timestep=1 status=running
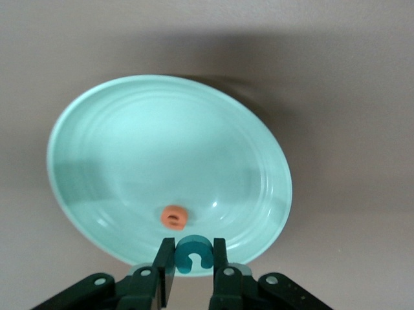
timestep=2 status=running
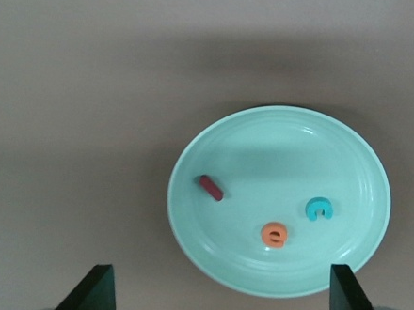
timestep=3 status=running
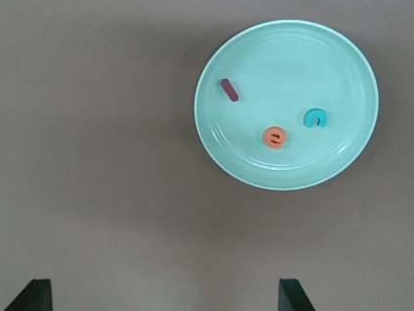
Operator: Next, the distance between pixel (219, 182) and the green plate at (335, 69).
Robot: approx. 0.196 m
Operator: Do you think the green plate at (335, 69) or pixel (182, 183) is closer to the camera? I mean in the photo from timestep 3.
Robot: the green plate at (335, 69)
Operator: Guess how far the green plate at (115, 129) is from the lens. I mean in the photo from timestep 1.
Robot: approx. 0.202 m
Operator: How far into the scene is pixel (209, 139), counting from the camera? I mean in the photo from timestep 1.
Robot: approx. 0.198 m
